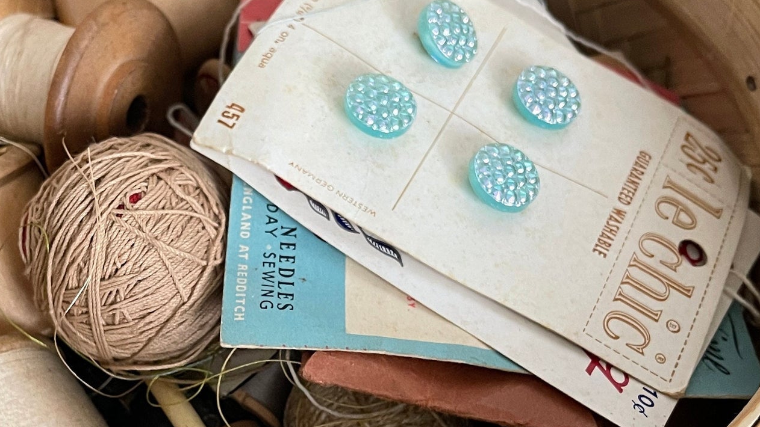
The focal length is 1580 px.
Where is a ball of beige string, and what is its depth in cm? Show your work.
Location: (129, 252)
Edge pixels: (118, 139), (139, 371)
Size in pixels = sqrt((139 - 118)^2 + (371 - 139)^2) = 233 px
Actual size ≈ 4.3 cm
Distance = focal length * actual size / size in pixels = 1580 * 4.3 / 233 = 29.2 cm
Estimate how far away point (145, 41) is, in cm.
32.0
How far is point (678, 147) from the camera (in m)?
0.322
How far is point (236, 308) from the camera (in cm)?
29.2
